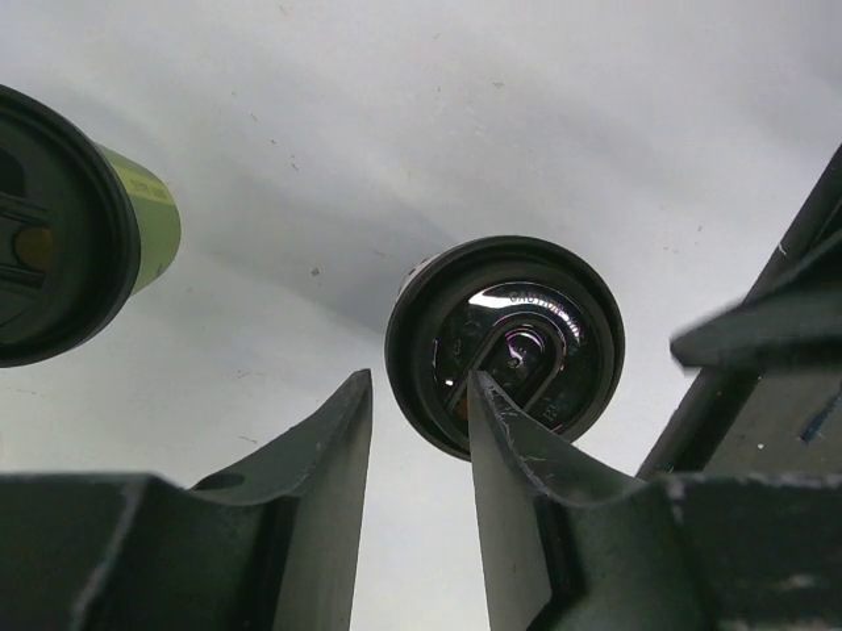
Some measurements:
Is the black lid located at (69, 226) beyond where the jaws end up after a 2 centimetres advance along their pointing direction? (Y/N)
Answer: Y
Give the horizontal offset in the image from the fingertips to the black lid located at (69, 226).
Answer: 10.5 centimetres to the left, roughly.
